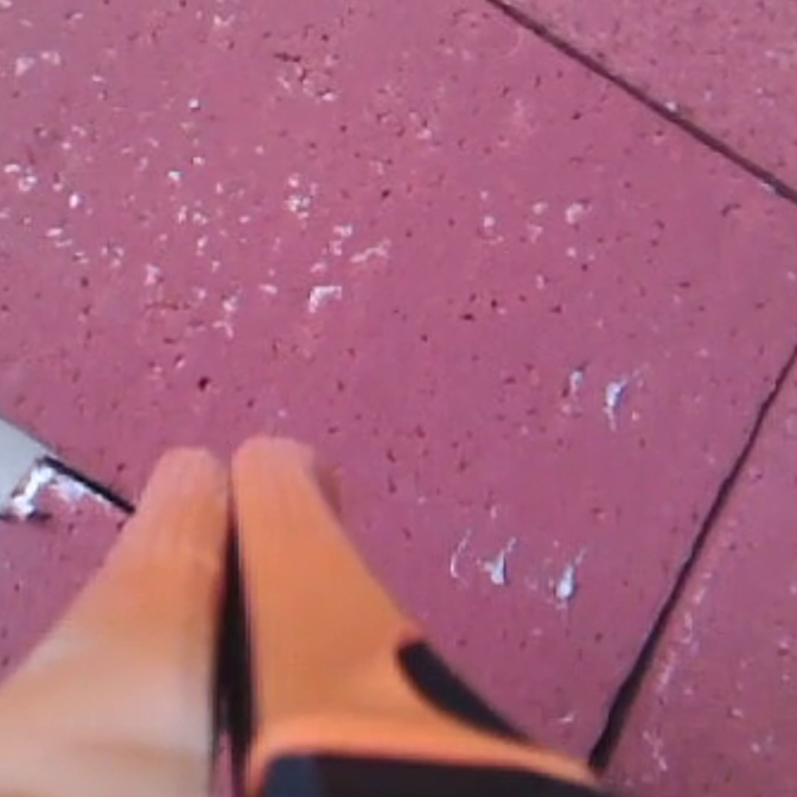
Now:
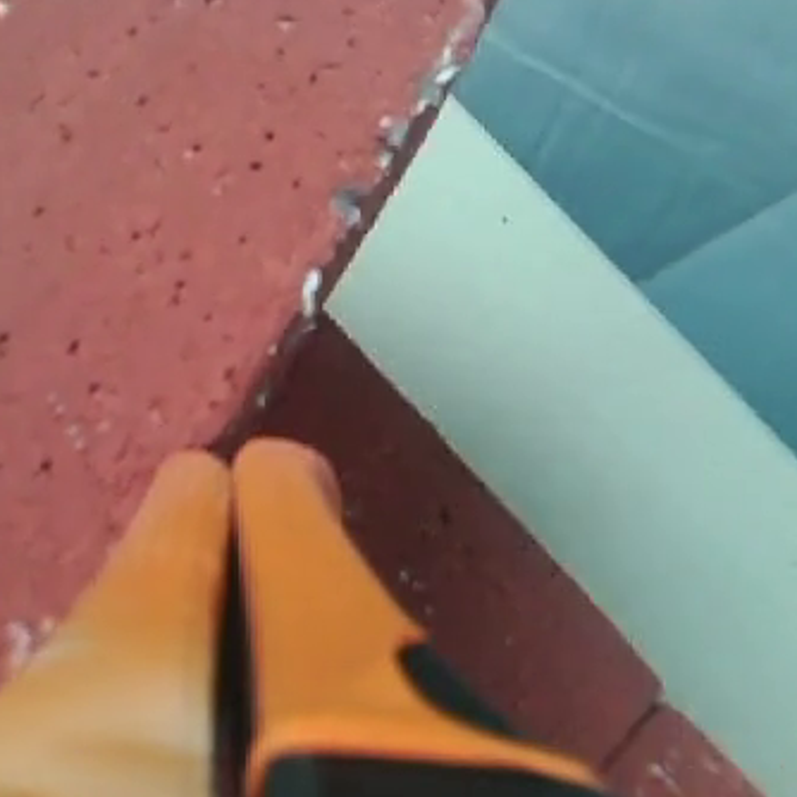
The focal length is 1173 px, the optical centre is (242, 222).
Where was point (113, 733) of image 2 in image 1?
on the gripper
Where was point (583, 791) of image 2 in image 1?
on the gripper
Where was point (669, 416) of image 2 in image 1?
out of view
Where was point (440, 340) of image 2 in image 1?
out of view
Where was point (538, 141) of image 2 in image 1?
out of view
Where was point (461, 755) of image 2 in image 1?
on the gripper
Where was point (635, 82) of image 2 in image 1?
out of view
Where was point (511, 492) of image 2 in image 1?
out of view
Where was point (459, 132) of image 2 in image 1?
out of view
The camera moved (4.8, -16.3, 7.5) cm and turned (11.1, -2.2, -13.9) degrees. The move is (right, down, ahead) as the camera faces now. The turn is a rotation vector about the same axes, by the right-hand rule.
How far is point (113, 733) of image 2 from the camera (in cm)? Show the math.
Same point in image 1: it moves with the camera, so can't triangulate
Depth ≈ 6.9 cm
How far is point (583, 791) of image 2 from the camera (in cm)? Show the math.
Same point in image 1: it moves with the camera, so can't triangulate
Depth ≈ 6.5 cm
